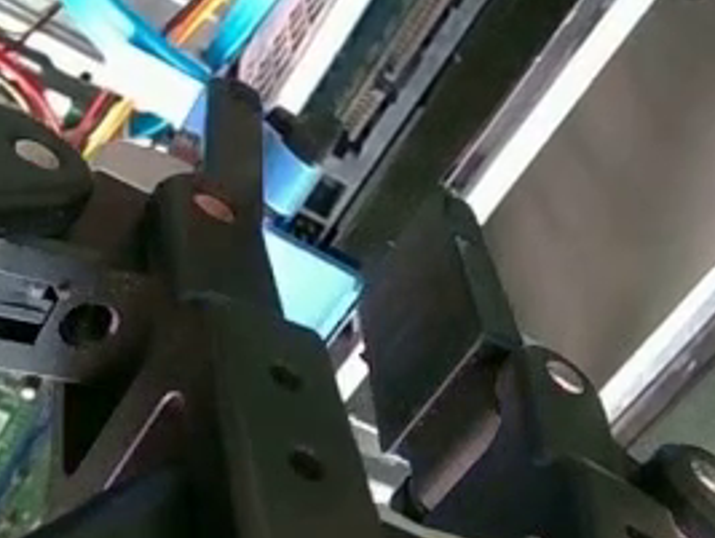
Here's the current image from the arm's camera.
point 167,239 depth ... 4 inches.
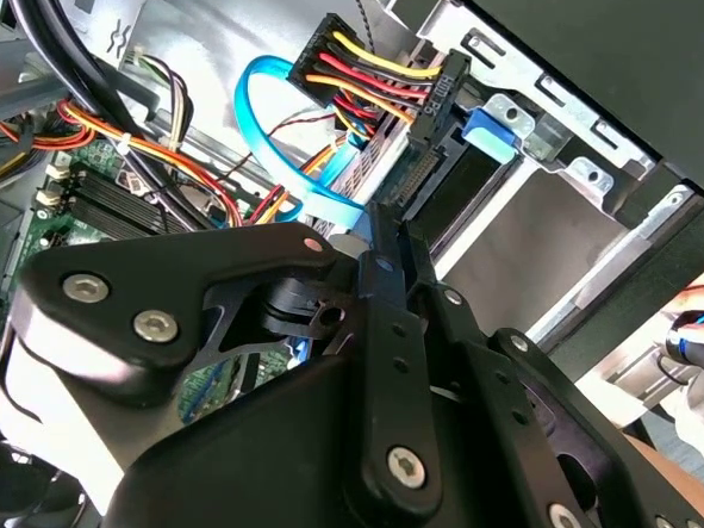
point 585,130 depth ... 5 inches.
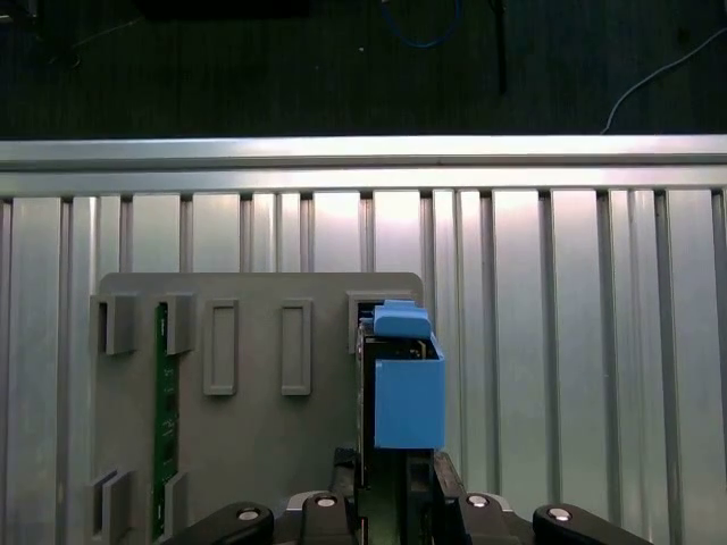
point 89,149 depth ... 12 inches.
